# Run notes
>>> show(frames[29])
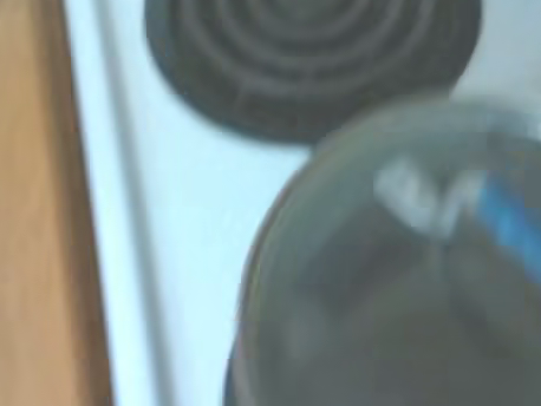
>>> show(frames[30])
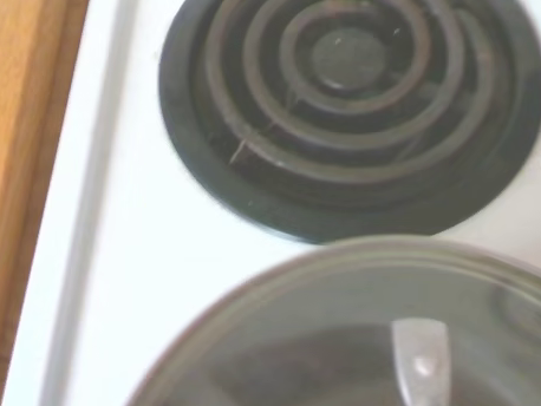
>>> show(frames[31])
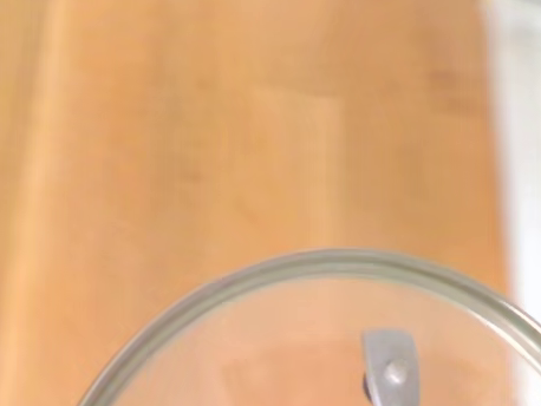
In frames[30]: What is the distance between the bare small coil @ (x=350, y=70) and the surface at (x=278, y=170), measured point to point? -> 6.4 cm
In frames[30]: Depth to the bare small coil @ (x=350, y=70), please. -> 34.9 cm
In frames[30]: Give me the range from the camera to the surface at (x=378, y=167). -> 33.0 cm
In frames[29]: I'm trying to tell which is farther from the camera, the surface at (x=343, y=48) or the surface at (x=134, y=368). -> The surface at (x=343, y=48)
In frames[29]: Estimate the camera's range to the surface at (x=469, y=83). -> 38.8 cm
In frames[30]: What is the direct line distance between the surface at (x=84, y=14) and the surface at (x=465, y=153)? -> 20.8 cm
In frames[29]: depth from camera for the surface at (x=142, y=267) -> 35.5 cm
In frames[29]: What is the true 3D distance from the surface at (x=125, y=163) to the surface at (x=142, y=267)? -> 5.9 cm
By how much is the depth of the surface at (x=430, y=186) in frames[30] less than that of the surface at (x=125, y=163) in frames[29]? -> 5.4 cm
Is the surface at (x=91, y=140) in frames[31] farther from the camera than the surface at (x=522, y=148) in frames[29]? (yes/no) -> Yes
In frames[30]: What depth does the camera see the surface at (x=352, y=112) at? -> 33.7 cm
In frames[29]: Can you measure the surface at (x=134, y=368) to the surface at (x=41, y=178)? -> 11.0 cm
